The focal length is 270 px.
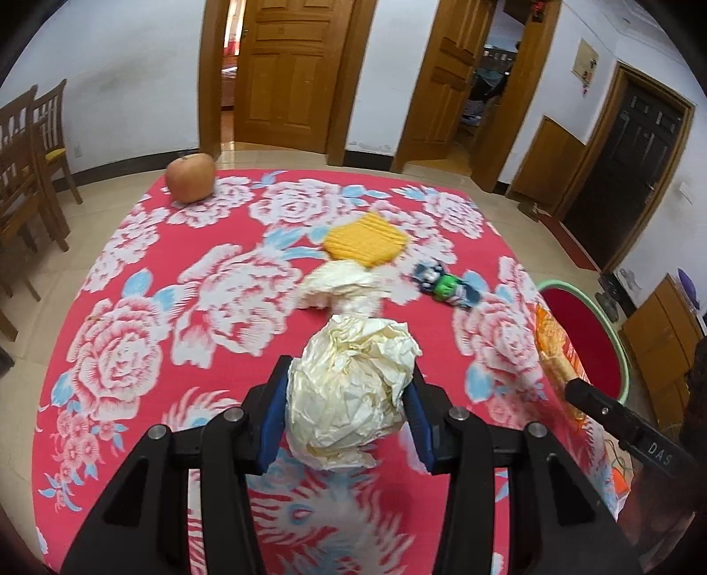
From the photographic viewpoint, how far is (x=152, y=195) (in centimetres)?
30.0

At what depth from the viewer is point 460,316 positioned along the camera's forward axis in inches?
9.76

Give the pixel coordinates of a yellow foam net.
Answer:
(365, 241)

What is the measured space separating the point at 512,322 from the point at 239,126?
7.362 feet

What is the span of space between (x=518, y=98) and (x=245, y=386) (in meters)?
2.414

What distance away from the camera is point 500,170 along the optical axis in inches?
74.30

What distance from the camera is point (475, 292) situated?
248 millimetres

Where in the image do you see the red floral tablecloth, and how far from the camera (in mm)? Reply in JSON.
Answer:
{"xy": [133, 336], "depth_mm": 167}

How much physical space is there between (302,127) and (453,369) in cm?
199.2

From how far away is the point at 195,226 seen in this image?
0.877ft

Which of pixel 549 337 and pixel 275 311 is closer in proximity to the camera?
pixel 549 337

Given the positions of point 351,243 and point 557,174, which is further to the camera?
point 557,174

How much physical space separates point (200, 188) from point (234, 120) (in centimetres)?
200.6

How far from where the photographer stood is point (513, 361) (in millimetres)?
222

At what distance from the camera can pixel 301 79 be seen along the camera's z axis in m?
1.418

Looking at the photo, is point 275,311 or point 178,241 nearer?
point 275,311

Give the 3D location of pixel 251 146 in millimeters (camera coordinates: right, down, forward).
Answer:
(-762, -1128, 1782)

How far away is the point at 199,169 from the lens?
0.873 feet

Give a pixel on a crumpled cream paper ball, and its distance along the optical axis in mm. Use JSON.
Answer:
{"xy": [349, 407], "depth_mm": 82}

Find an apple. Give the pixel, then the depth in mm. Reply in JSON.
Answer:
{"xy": [191, 177], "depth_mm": 264}

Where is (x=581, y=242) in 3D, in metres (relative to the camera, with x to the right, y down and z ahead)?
(2.330, -0.506, 1.961)
